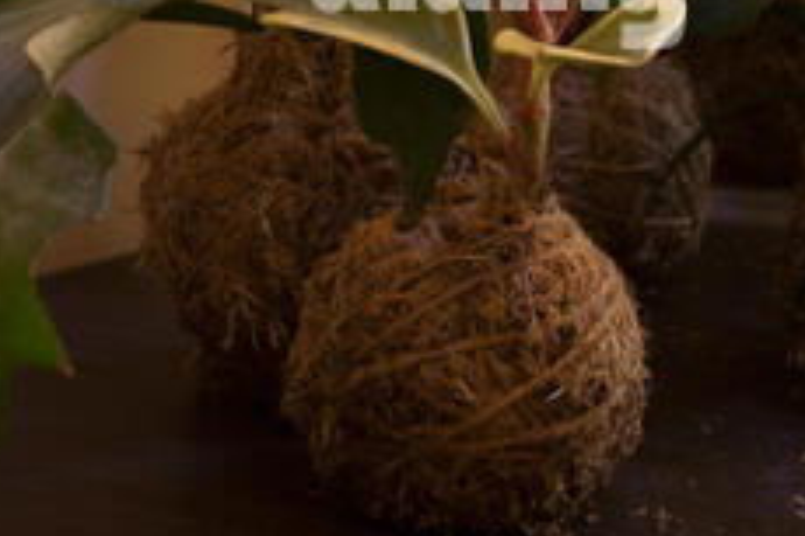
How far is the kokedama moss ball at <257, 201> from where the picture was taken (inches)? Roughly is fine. 33in
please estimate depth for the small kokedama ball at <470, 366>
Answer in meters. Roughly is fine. 0.74m
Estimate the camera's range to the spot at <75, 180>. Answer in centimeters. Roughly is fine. 69cm
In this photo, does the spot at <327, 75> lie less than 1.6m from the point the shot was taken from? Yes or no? yes
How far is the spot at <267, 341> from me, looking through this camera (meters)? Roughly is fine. 0.86m
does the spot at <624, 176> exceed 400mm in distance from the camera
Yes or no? yes
